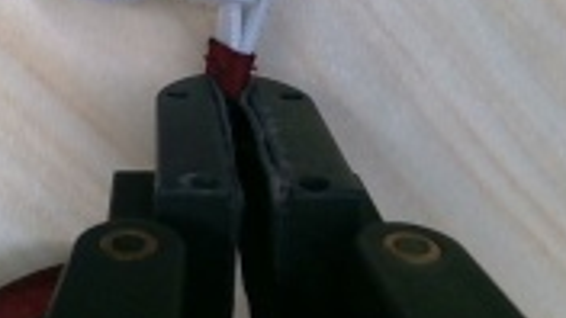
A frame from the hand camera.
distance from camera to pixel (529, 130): 0.132 meters
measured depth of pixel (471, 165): 0.130 meters
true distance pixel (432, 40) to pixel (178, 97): 0.054 meters
